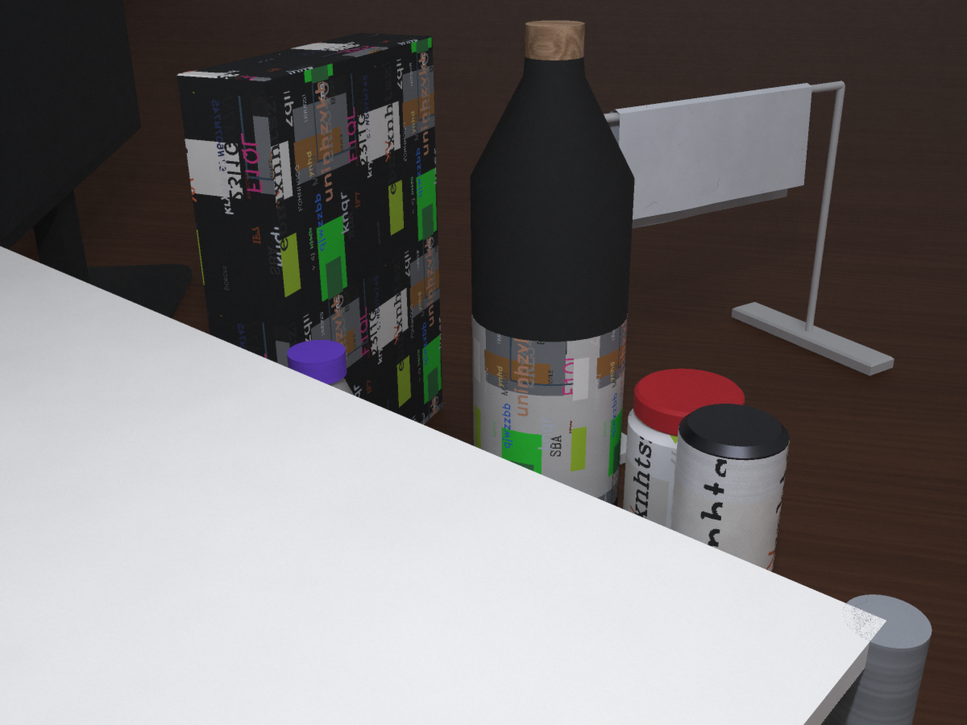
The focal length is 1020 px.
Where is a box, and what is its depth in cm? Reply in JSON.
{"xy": [323, 208], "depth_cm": 60.3}
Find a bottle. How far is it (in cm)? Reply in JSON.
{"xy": [552, 273], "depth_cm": 52.4}
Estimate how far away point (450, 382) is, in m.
0.86
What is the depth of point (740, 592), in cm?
22.6
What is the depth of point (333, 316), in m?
0.63
